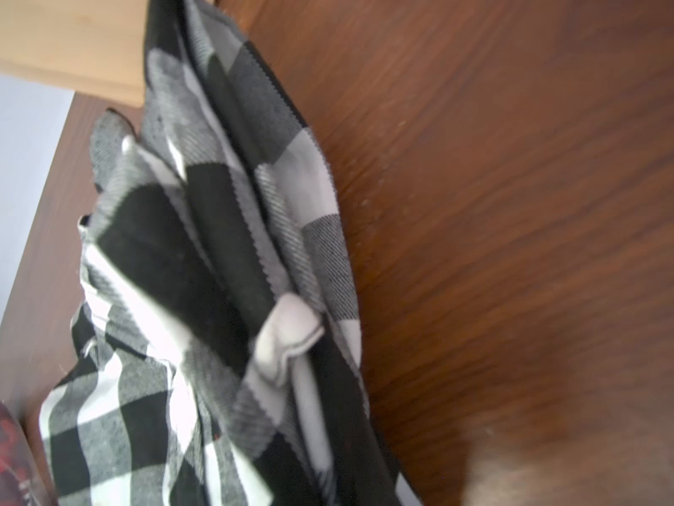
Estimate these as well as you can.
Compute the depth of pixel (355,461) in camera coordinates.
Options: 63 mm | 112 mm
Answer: 63 mm
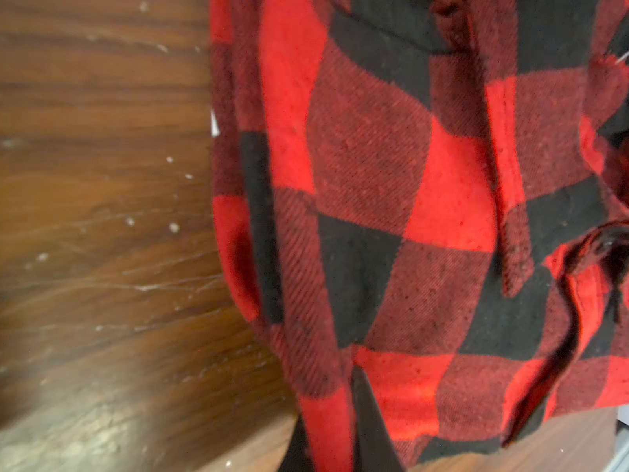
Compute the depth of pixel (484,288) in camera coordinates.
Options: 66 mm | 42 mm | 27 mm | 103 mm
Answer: 103 mm
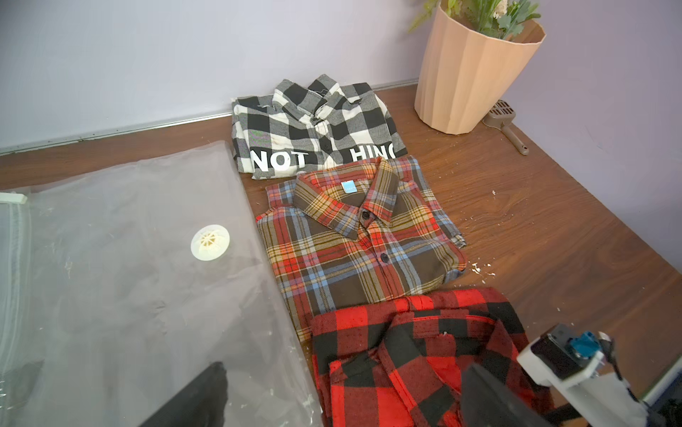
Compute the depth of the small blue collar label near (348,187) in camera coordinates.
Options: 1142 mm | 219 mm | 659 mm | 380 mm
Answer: 380 mm
